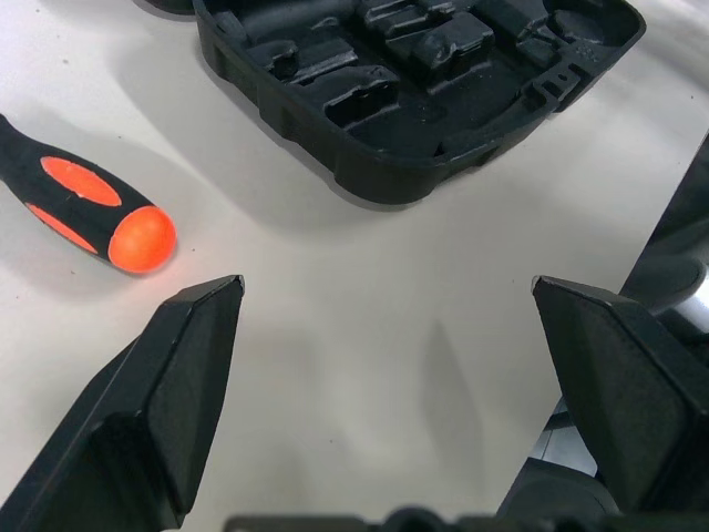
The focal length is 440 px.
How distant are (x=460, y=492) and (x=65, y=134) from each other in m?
0.169

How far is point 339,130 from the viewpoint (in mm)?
150

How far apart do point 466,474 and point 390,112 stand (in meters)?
0.142

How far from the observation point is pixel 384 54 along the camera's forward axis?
0.207 meters

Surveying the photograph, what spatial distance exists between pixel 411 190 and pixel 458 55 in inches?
3.54

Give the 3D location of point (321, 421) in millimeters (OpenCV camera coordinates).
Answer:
(-9, 43, 122)

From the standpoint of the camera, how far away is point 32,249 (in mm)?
127

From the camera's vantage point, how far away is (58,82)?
0.512 ft

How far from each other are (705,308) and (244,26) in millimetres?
343

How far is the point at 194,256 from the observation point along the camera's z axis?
138 mm

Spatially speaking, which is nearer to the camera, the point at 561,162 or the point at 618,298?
the point at 618,298

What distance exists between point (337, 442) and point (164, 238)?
79 mm

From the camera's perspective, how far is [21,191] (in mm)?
129

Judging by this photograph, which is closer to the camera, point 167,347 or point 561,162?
point 167,347

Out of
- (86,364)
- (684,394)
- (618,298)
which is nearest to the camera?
(684,394)

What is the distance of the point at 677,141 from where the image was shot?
0.792 feet

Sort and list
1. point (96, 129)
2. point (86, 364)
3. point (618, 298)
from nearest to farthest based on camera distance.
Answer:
point (618, 298)
point (86, 364)
point (96, 129)

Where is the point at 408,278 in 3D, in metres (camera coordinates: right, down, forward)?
(0.019, 0.004, 0.153)

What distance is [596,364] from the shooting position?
0.079 metres

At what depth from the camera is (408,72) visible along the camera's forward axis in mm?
204

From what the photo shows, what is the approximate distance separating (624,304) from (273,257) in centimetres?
10.1

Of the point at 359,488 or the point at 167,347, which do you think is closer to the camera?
the point at 167,347

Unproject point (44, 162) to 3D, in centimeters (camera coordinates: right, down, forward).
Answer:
(-9.3, -3.2, 13.0)
